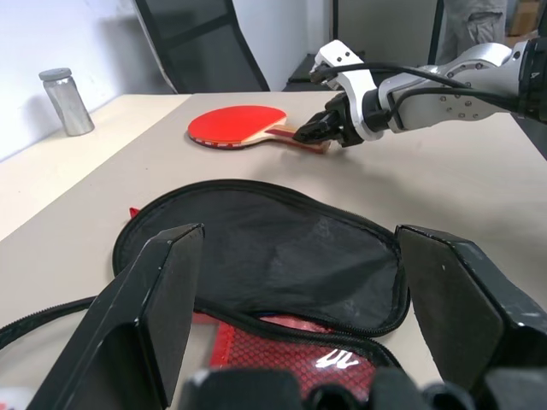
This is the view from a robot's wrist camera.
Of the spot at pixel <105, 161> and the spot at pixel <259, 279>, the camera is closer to the spot at pixel <259, 279>.
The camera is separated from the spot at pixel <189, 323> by 8.4 cm.
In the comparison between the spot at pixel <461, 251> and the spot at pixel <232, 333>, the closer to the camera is the spot at pixel <461, 251>.
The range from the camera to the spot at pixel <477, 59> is 27.8 cm.
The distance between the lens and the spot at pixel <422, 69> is 31.7 cm.
